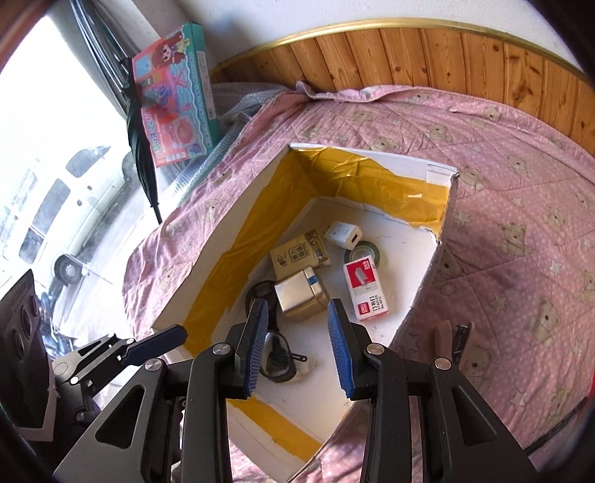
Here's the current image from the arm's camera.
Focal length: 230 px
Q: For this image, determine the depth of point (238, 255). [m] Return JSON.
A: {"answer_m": 0.302}
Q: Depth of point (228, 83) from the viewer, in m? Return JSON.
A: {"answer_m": 0.608}
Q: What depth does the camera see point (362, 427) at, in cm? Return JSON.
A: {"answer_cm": 18.9}
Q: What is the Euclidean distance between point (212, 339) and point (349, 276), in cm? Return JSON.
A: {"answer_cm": 21.6}
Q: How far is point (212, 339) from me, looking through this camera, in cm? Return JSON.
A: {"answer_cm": 30.4}
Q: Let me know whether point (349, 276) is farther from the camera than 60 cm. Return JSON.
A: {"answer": false}
